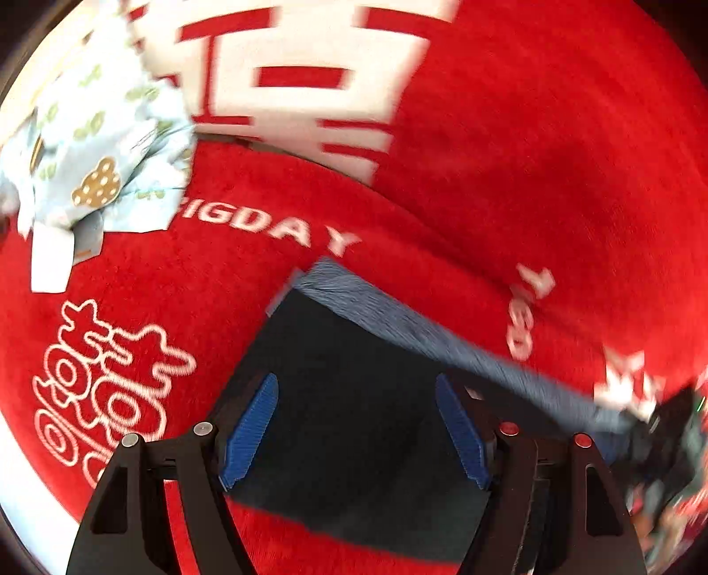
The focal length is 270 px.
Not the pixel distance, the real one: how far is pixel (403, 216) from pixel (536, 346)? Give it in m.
about 0.194 metres
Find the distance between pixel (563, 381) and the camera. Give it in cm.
about 23.5 centimetres
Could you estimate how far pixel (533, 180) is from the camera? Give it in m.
about 0.154 metres
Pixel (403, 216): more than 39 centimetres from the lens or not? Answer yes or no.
no
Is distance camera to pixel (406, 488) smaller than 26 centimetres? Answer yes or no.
yes
